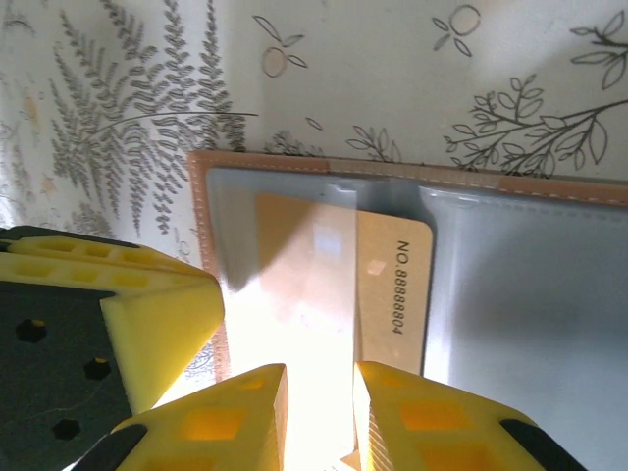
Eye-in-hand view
I'd like the distance from the camera to the tan-gold card near (392, 285). [centimeters] Round it. Number only.
=> 10
Which one is farther, camera-wise: the point at (187, 81) or the point at (126, 375)?
=> point at (187, 81)
What distance is the point at (227, 323) from the camera at, in centimeters? Round it. Number only.
=> 15
Between the point at (126, 375) and the tan-gold card near (392, 285), what's the distance, in centimeters? Round it. Number only.
=> 7
What's the distance between the point at (227, 323) and the point at (304, 372), in centimeters? Round it. Number only.
=> 4
How far is the point at (572, 361) away from the point at (239, 288), in centimeters? Round it. Number only.
=> 10
I want to know how far the point at (304, 372) is from the camera. [centimeters] Round it. Number only.
=> 13
What's farther from the viewpoint: the point at (572, 361) or the point at (239, 288)?
=> point at (239, 288)
